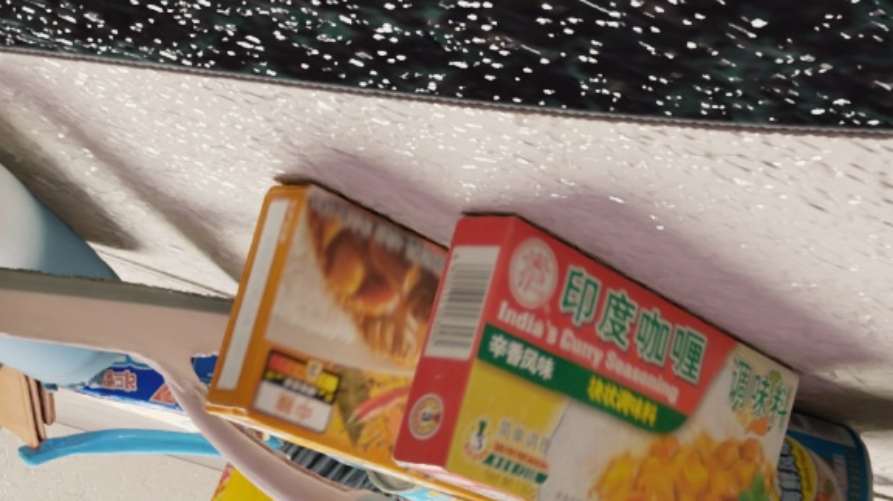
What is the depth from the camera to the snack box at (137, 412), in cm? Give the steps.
Edges: (60, 412), (187, 415)
True span across the view ≈ 8.9 cm
Apparent span = √((187 - 60)² + (415 - 412)²) = 127 px
Focal length ≈ 1420 px
Depth = focal length · true span / apparent span = 1420 · 8.9 / 127 = 99.5 cm
